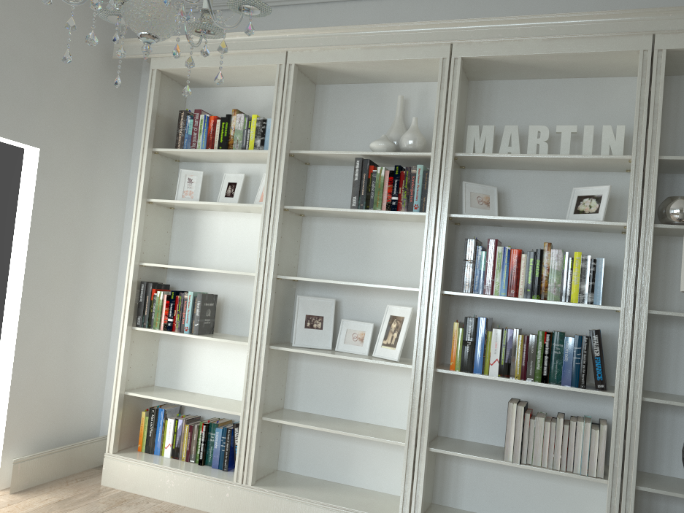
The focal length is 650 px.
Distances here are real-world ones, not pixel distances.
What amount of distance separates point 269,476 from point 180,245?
1627mm

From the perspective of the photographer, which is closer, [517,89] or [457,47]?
[457,47]

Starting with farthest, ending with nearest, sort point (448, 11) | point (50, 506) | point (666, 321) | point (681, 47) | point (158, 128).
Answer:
point (158, 128) > point (448, 11) > point (50, 506) > point (666, 321) > point (681, 47)

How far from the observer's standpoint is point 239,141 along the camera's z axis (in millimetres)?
4053

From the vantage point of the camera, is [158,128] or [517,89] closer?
[517,89]

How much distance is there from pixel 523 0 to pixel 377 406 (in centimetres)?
250

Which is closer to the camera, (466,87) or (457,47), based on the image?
(457,47)

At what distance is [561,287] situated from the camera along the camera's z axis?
10.6 feet

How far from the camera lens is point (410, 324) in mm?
3786

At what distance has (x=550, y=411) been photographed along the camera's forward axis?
3.48 m

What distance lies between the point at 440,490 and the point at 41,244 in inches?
108

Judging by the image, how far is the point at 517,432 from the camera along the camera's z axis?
3.22 m

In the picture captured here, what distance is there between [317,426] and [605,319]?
165 centimetres

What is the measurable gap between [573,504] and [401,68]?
2.54m

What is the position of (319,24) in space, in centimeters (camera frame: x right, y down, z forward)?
(-15, -149, 416)

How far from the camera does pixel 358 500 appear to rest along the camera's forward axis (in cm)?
358

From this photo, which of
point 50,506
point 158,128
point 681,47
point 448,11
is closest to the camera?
point 681,47

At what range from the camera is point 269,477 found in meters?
3.83

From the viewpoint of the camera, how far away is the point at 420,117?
12.7 ft

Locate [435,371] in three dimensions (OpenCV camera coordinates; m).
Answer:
(0.49, 0.61, 3.43)

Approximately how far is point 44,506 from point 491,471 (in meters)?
2.46

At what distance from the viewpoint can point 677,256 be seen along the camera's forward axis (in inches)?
131

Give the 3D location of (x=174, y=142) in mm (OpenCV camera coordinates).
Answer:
(-1139, -772, 4375)
